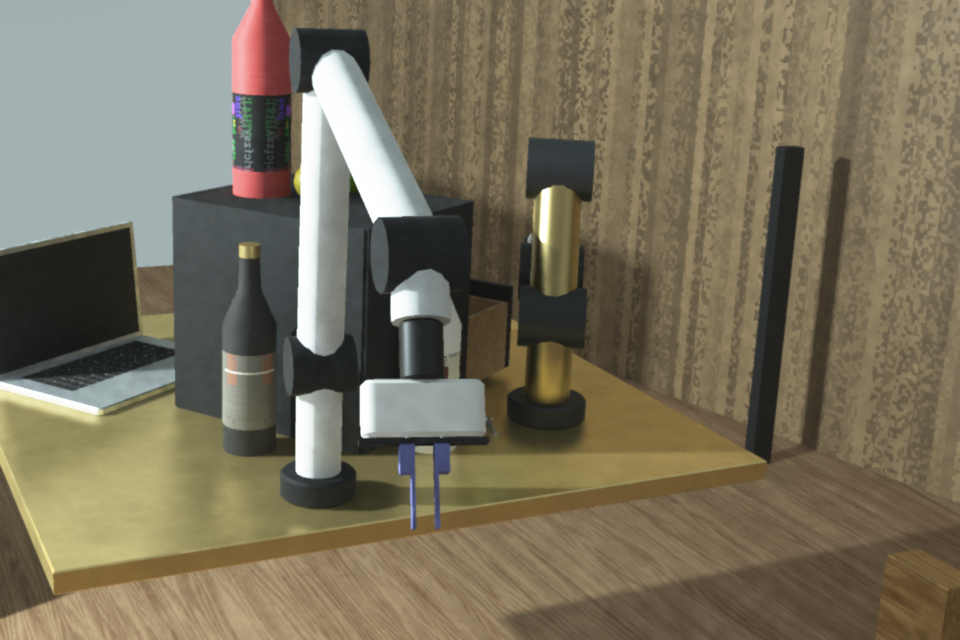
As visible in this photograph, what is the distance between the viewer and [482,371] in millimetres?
2293

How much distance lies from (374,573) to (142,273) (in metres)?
3.32

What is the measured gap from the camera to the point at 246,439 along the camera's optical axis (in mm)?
1939

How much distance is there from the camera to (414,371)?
1.33 m

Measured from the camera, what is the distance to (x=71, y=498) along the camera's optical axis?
1778 mm

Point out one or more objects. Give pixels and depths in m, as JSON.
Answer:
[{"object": "bottle", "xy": [249, 363], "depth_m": 1.909}]

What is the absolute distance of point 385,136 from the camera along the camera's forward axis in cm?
148.4

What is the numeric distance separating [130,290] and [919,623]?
1.88 meters

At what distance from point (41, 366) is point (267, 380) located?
53.4 cm

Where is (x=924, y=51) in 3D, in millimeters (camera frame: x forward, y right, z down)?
(4053, 1317, -795)

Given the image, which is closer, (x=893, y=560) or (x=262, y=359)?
(x=262, y=359)

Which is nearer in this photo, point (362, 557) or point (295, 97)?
point (362, 557)

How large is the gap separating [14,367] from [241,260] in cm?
54.4

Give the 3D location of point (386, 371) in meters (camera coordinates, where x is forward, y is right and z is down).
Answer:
(1.987, -0.136, 0.075)

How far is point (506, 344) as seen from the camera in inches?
92.55

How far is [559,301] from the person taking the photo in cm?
208.1

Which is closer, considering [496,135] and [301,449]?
[301,449]

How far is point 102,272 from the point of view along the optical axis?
7.739 ft
